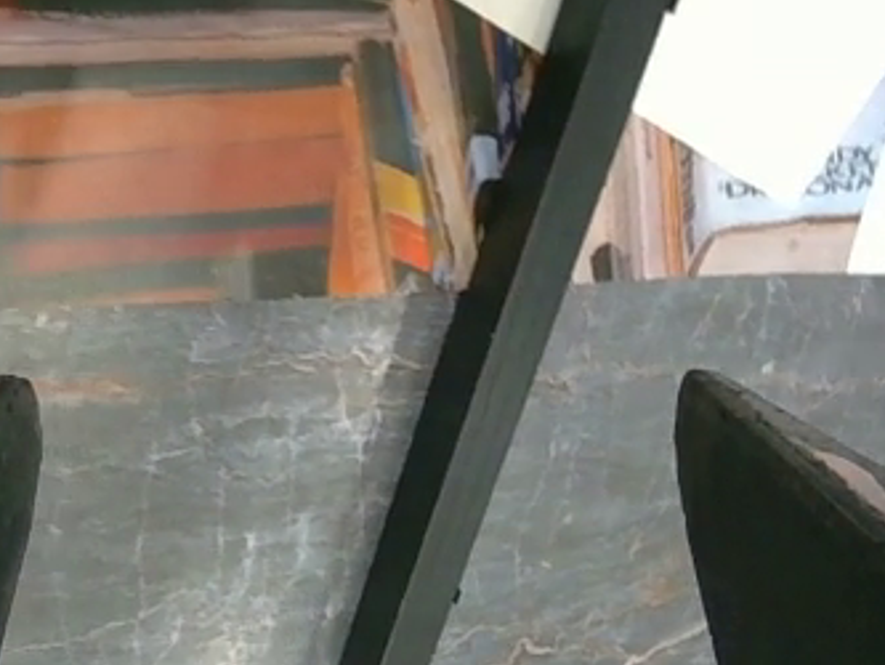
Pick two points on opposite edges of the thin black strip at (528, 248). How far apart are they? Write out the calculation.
Physical size ≈ 2.1 cm
Opposite edges: (488, 234), (573, 265)
Size in pixels = √((573 - 488)² + (265 - 234)²) = 90 px
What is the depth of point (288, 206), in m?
0.229
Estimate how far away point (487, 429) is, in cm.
26.7
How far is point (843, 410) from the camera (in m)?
0.342
